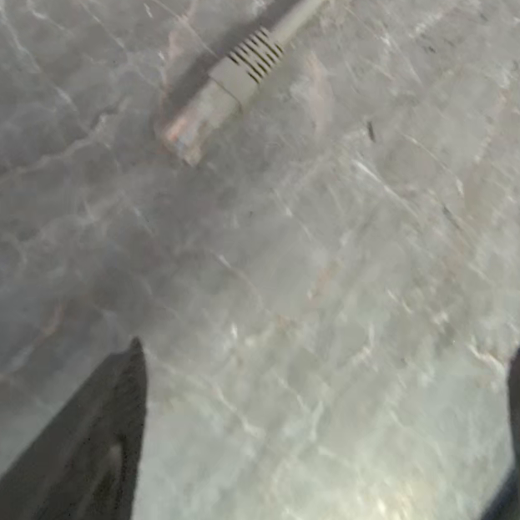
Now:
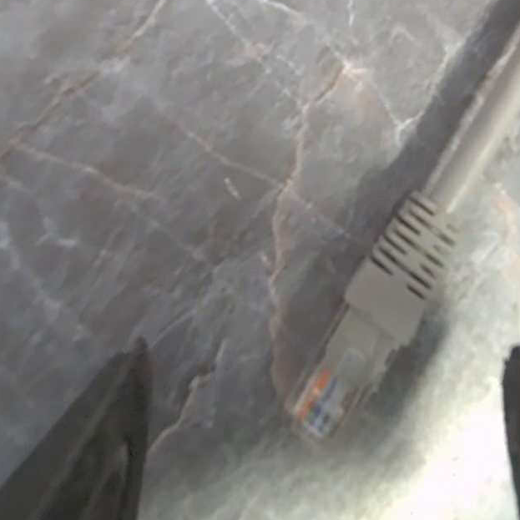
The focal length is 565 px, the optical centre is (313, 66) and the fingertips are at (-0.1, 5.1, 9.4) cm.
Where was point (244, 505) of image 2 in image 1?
[121, 201]
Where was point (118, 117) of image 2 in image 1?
out of view
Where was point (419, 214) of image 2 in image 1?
[260, 36]
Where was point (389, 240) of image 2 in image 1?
[240, 47]
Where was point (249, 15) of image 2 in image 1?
out of view
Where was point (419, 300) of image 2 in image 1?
[254, 81]
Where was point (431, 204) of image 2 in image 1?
[268, 32]
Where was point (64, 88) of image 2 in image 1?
out of view
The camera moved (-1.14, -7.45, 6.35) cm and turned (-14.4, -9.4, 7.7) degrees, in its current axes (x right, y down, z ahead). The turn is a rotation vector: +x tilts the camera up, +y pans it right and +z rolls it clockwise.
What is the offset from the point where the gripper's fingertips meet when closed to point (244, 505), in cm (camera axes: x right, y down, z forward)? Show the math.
Same point in image 1: (121, 201)
Lens distortion: small
Corrected for the turn = (121, 201) rotated by (14.4, 9.4, -7.7) degrees = (233, 71)
Parallax in y = 71 − 505 = -434 px
Pixels from centre = 71 − 66 = 5 px
Depth = (focal length × move down − pixels from centre × move ahead) / parallax = (565 × (-7.45) − 5 × 6.35) / (-434) = (-4209.25 − 31.75) / (-434) = -4241 / (-434) = 9.8 cm
Right of the camera ≈ -1.2 cm
Down from the camera ≈ 7.1 cm
Offset = (right, down, depth) − fingertips = (-1.2, 7.1, 9.8) − (-0.1, 5.1, 9.4) = (-1.1, 2.0, 0.4) cm
Between the fingers? no
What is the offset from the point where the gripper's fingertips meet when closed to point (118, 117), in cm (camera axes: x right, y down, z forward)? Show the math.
Same point in image 1: out of view, so can't triangulate
Depth ≈ 10.3 cm
Right of the camera = (x − centre x) × depth / focal length = (118 − 313) × 10.3 / 565 = -3.6 cm
Down from the camera = (y − centre y) × depth / focal length = (117 − 66) × 10.3 / 565 = 0.9 cm
Offset = (right, down, depth) − fingertips = (-3.6, 0.9, 10.3) − (-0.1, 5.1, 9.4) = (-3.5, -4.2, 0.9) cm
Between the fingers? no
